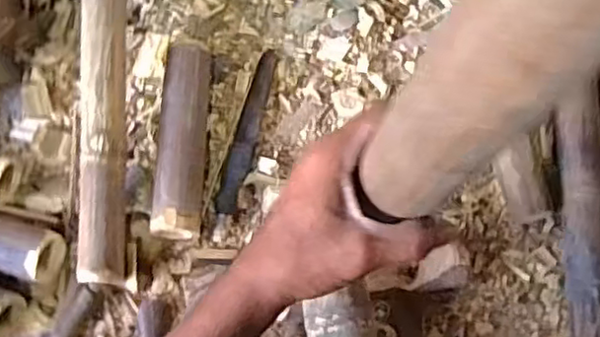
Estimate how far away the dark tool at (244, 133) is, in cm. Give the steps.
Edge pixels: (275, 52), (212, 239)
True size parallel to the image plane: about 26.3 cm
Size in the image = sqrt((275 - 212)^2 + (239 - 52)^2) = 197 px
Focal length: about 660 px
Distance from the camera = focal length * true size / size in the image = 660 * 26.3 / 197 = 88.1 cm
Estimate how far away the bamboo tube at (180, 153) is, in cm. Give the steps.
Edge pixels: (190, 41), (174, 241)
True size parallel to the image plane: about 25.8 cm
Size in the image = sqrt((190 - 174)^2 + (241 - 41)^2) = 201 px
Distance from the camera = focal length * true size / size in the image = 660 * 25.8 / 201 = 84.7 cm
